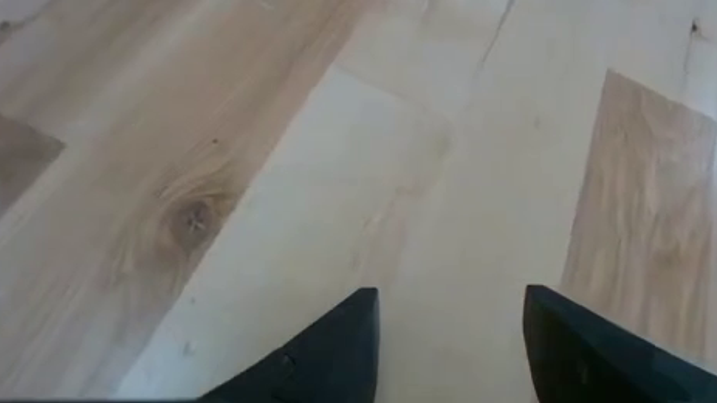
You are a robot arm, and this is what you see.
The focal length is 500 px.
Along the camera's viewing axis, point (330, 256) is 125 mm out.
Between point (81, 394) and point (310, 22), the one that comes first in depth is point (81, 394).
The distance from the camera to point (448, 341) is 118 mm.
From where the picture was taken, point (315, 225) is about 128 mm away.
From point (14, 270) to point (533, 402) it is 119 mm.
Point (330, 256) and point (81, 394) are 58 mm apart.
